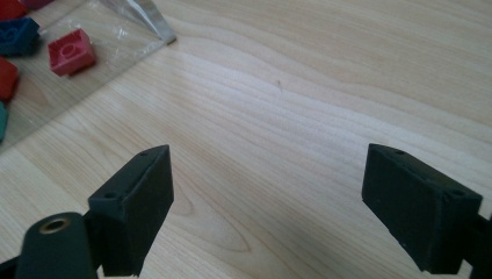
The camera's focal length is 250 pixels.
depth of the bag: 21.4 centimeters
the red brick width: 3.4 centimeters
